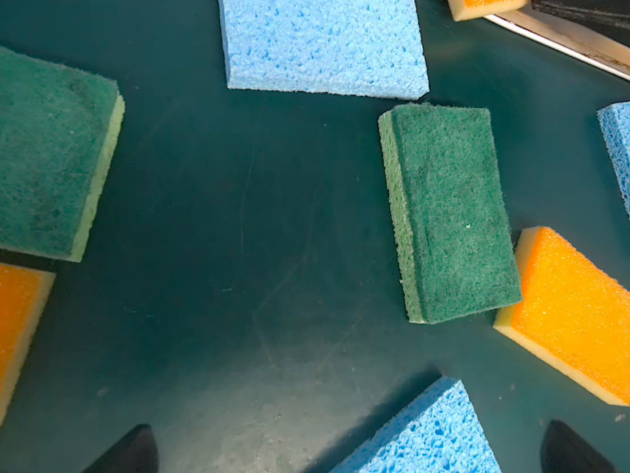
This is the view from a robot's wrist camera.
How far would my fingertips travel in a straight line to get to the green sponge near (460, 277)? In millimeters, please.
Looks like 131mm.
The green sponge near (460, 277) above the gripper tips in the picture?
Yes.
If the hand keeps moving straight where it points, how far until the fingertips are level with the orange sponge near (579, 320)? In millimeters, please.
124mm along the approach axis.
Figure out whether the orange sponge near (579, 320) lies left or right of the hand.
right
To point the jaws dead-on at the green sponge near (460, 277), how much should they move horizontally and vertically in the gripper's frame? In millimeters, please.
Move 60mm right and 41mm down.
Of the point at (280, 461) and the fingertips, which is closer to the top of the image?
The fingertips are nearer the top of the image than the point at (280, 461).
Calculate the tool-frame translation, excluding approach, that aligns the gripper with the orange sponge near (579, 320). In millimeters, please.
Move the gripper 146mm right and 85mm down.
